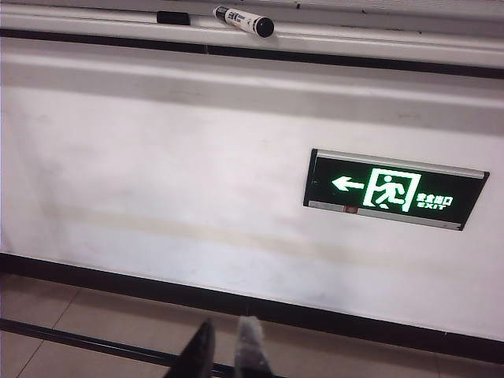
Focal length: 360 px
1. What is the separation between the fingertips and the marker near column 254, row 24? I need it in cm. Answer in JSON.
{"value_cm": 26.4}
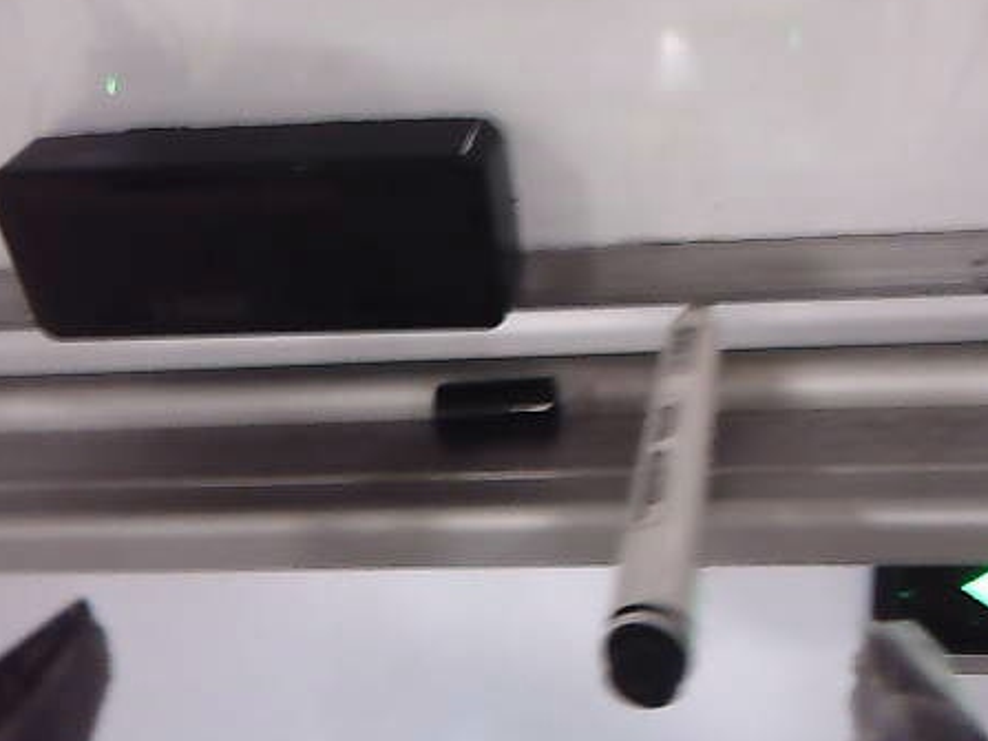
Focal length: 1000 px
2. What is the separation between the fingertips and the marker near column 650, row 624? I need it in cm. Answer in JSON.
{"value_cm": 8.0}
